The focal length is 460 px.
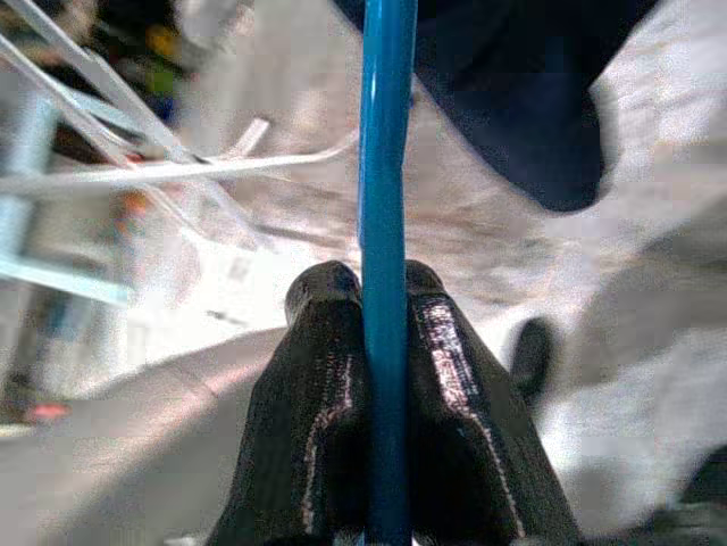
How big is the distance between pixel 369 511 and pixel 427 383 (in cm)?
1.9

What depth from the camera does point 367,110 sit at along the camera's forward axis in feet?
0.233

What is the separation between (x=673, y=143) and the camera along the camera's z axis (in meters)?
0.615

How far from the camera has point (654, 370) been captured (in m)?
0.572

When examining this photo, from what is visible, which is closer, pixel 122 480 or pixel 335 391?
pixel 335 391

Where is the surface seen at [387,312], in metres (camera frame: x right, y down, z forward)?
(0.004, 0.006, 0.067)

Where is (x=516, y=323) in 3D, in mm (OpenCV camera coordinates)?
(235, 84, 702)

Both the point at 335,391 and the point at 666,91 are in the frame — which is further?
the point at 666,91

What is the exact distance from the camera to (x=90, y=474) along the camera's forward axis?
21.8 centimetres

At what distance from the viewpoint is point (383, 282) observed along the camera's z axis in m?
0.068

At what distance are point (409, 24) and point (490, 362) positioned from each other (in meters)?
0.052

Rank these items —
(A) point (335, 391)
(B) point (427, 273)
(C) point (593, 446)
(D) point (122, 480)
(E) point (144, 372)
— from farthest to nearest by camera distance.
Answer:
(C) point (593, 446)
(E) point (144, 372)
(D) point (122, 480)
(B) point (427, 273)
(A) point (335, 391)

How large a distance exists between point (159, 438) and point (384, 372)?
0.221 m

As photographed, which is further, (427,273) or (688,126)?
(688,126)

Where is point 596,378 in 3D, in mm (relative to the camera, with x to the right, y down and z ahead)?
(315, 147, 614)

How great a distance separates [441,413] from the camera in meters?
0.058

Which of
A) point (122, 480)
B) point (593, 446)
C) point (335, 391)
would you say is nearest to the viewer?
point (335, 391)

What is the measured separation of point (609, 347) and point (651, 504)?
0.620 ft

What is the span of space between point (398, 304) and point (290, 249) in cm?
110.3

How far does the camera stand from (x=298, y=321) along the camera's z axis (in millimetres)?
72

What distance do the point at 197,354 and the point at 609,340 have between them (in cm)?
54.3

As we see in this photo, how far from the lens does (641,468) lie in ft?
1.842

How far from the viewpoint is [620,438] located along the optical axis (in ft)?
1.909
